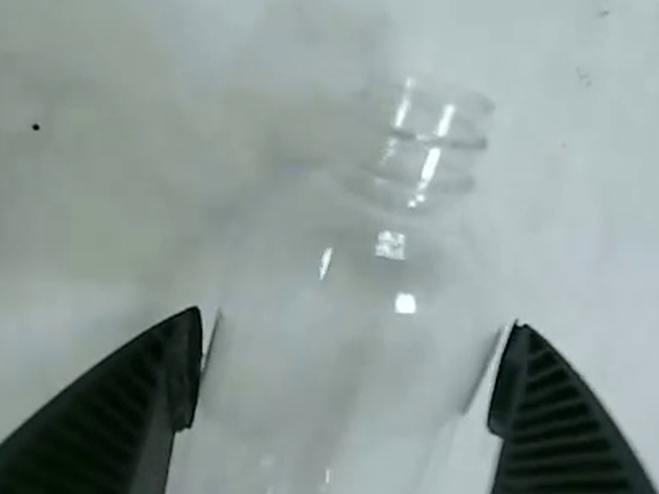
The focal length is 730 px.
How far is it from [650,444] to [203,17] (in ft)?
0.41

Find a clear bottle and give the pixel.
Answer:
[384, 277]

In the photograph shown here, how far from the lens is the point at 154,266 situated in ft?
0.44

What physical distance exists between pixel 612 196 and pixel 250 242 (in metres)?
0.07

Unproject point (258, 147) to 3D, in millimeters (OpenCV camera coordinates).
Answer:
(-12, -17, 129)

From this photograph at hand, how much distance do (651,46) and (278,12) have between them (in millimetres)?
63

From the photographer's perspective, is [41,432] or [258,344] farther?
[258,344]

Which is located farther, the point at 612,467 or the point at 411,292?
the point at 411,292

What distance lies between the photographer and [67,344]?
13.6 cm

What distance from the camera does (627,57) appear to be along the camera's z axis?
0.13m

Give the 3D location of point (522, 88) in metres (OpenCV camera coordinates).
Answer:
(0.033, -0.027, 0.131)

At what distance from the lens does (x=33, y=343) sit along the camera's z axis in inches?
5.33

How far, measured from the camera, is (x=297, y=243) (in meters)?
0.13

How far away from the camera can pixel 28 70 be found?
0.12m

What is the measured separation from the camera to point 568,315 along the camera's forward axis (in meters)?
0.15

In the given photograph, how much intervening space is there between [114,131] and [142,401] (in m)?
0.05

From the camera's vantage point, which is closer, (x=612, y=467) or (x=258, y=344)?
(x=612, y=467)

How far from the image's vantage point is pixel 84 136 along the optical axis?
0.12 metres
